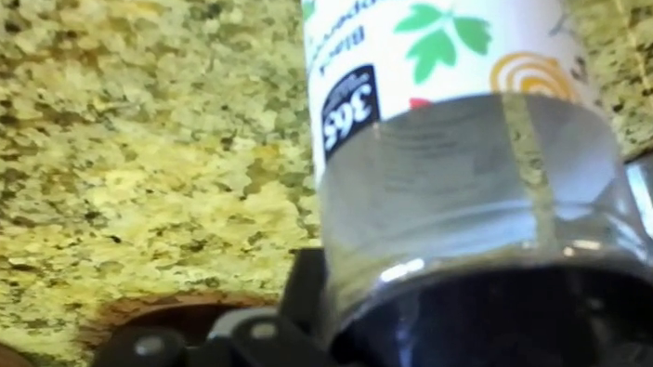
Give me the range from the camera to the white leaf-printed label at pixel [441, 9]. 0.145 m
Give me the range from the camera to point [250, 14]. 0.230 m
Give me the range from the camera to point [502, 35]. 0.141 m
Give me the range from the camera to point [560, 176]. 0.126 m
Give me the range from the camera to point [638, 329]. 0.112 m
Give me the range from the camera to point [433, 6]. 0.145 m
